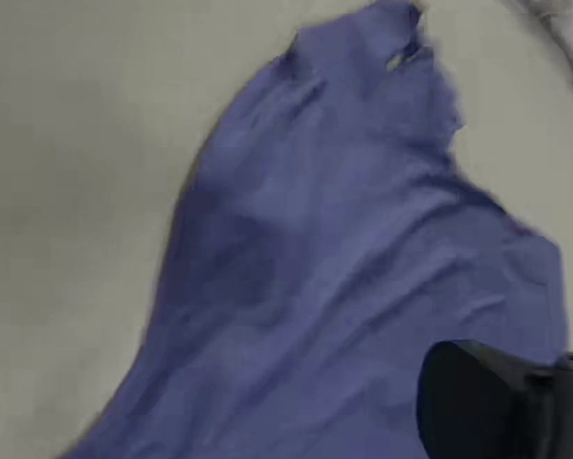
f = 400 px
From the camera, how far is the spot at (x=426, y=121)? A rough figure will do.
444 mm
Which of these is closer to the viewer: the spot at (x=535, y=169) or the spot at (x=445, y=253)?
the spot at (x=445, y=253)
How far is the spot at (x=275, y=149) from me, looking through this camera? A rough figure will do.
306 mm
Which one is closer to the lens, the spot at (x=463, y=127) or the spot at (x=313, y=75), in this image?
the spot at (x=313, y=75)
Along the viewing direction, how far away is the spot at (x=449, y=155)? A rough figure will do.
455 mm
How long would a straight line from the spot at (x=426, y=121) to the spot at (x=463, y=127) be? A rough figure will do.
100 mm
